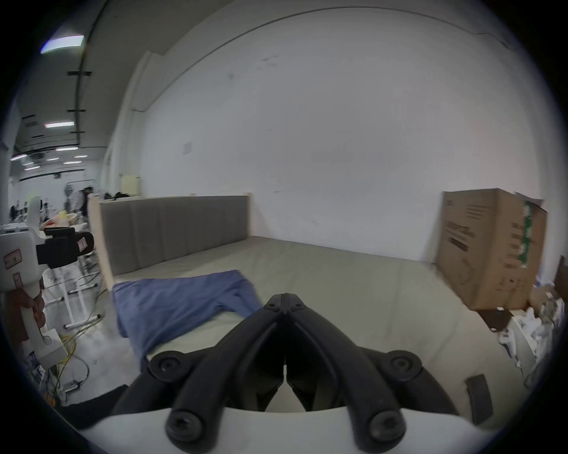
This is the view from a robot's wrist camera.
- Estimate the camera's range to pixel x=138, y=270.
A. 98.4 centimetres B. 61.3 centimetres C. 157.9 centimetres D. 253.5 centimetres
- B. 61.3 centimetres
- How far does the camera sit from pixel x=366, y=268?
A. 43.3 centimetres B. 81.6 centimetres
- B. 81.6 centimetres
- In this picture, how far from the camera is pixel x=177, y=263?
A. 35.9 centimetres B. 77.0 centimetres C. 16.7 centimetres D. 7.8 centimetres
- B. 77.0 centimetres
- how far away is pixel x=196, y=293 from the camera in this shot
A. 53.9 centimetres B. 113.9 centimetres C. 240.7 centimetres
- A. 53.9 centimetres
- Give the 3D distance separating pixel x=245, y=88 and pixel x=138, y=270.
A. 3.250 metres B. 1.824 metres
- B. 1.824 metres
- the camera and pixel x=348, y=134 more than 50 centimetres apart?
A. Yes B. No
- A. Yes
